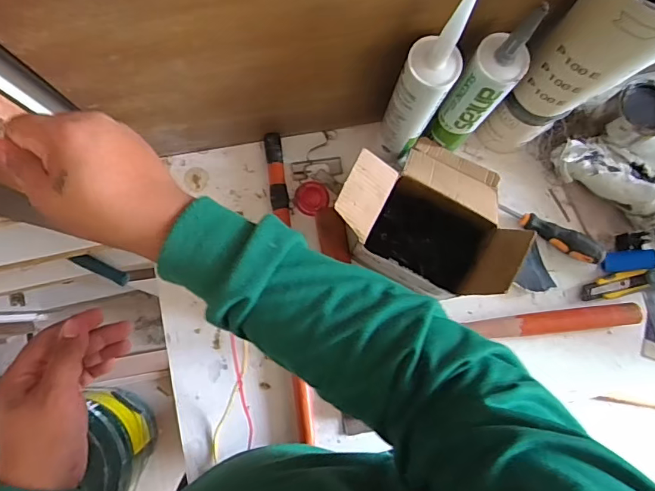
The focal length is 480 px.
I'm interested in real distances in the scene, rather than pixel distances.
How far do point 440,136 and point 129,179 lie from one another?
376 millimetres

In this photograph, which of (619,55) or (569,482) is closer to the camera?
(569,482)

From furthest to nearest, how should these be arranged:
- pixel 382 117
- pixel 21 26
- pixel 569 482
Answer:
1. pixel 382 117
2. pixel 21 26
3. pixel 569 482

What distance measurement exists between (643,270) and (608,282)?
0.047 m

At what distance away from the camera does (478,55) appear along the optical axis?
423 millimetres

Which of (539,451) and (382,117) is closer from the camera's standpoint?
(539,451)

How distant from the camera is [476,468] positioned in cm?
26.3

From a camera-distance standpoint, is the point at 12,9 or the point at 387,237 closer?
the point at 12,9

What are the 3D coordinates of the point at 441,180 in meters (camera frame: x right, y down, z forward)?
(0.127, -0.072, 0.525)

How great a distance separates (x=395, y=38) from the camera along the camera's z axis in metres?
0.430

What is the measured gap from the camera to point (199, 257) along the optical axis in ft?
1.043

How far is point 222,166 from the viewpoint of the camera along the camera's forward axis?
0.614 metres

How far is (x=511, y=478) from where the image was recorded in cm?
25.0

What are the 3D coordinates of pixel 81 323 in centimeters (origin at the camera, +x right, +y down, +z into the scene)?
(-19.8, 6.3, 39.8)

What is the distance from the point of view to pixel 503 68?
1.366ft

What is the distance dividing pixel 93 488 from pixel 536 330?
35.64 inches

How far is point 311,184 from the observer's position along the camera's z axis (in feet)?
1.980

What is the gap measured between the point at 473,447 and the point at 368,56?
0.354 m

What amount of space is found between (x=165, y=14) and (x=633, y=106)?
0.538 m

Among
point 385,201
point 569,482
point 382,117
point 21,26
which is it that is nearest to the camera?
point 569,482

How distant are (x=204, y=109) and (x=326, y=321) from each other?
29.9 centimetres

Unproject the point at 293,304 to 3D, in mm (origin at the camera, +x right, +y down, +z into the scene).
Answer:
(-23, 39, 323)

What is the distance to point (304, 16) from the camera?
377mm
